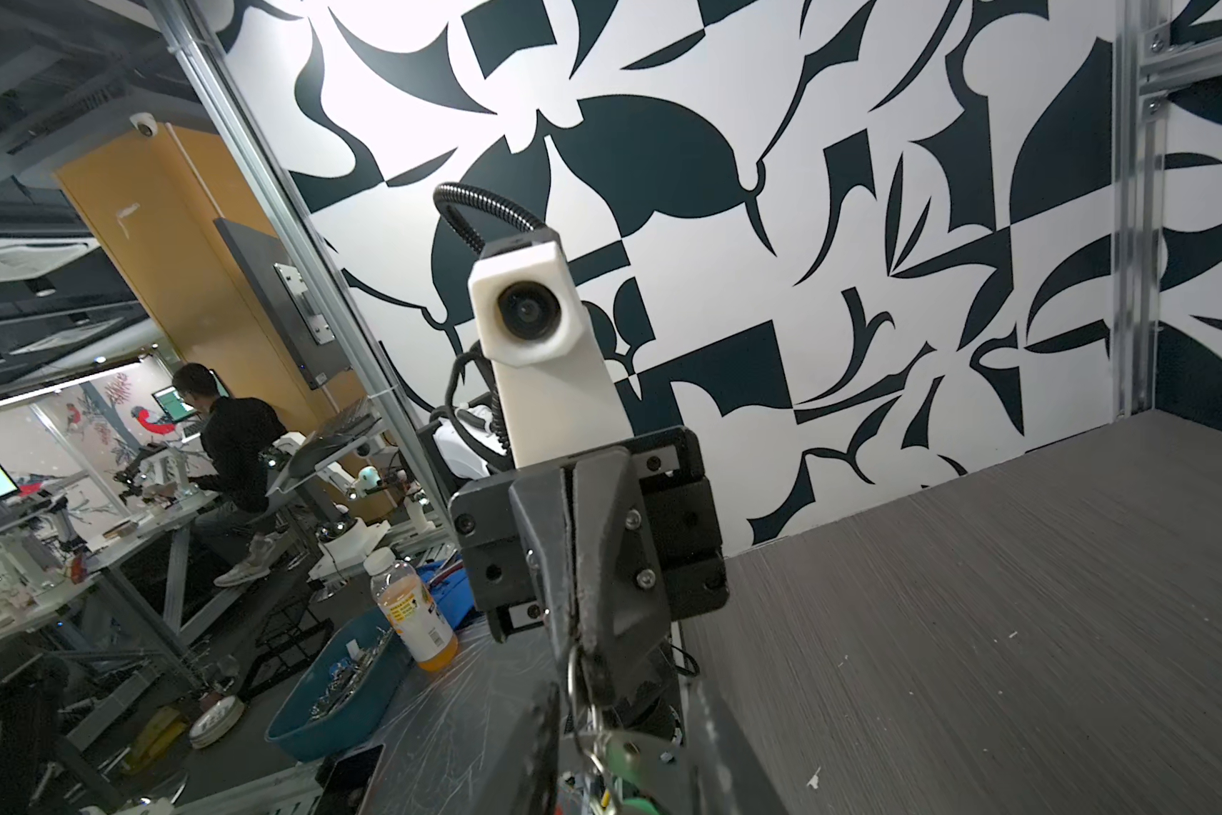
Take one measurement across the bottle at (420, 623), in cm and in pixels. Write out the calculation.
True size ~ 20.4 cm
Edges: (372, 551), (447, 664)
Size in pixels = sqrt((447 - 372)**2 + (664 - 551)**2) = 136 px
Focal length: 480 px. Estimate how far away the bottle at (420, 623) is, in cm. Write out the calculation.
Distance from the camera = focal length * true size / size in pixels = 480 * 20.4 / 136 = 72.0 cm
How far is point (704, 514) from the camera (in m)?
0.199
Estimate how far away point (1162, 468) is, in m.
0.582
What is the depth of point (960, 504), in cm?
65.2
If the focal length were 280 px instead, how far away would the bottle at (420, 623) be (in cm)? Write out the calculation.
Distance from the camera = focal length * true size / size in pixels = 280 * 20.4 / 136 = 42.0 cm
